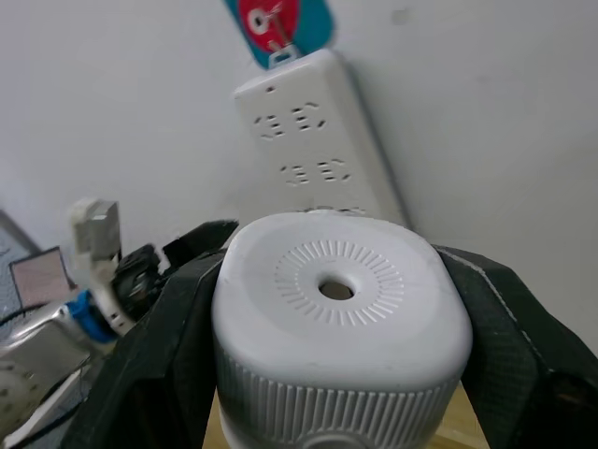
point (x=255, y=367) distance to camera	64 millimetres
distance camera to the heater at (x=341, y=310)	76 millimetres
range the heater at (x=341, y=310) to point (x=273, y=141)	210 millimetres
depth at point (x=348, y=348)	66 millimetres
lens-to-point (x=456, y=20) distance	186 millimetres
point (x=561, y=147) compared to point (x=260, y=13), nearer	point (x=561, y=147)
